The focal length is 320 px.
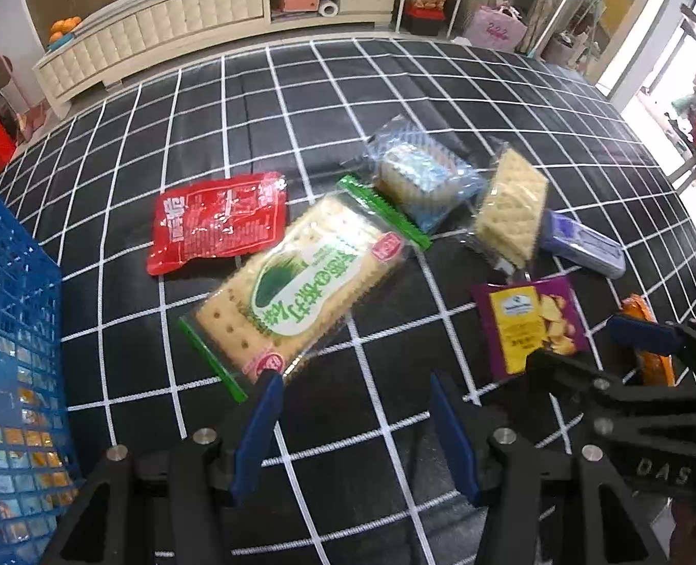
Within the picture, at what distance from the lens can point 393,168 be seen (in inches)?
7.11

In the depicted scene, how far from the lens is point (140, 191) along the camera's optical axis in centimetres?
19.1

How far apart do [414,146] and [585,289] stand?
15.9 centimetres

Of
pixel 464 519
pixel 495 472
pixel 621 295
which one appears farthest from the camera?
pixel 621 295

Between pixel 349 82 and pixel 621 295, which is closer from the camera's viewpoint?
pixel 621 295

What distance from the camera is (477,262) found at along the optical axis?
0.182m

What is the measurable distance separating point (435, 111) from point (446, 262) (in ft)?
0.504

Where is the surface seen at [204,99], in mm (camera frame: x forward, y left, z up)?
(237, 135, 174)

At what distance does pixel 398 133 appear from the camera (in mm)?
195

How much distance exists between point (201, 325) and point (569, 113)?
44.4 cm

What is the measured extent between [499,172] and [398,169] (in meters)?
0.071

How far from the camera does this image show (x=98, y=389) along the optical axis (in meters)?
0.135

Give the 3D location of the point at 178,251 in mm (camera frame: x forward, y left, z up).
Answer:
(168, 101, 19)

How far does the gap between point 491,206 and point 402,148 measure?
2.63 inches

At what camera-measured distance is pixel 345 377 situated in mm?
151

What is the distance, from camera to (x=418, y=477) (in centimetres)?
13.2

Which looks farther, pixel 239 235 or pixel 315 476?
pixel 239 235

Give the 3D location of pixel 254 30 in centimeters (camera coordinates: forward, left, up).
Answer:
(103.2, 42.7, 114.1)

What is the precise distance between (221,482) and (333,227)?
13.6cm

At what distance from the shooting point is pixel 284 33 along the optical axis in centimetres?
110.4

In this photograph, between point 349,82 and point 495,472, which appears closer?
point 495,472

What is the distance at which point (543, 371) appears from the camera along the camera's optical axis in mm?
121

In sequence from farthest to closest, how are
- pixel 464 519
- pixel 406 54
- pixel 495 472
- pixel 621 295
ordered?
pixel 406 54, pixel 621 295, pixel 464 519, pixel 495 472
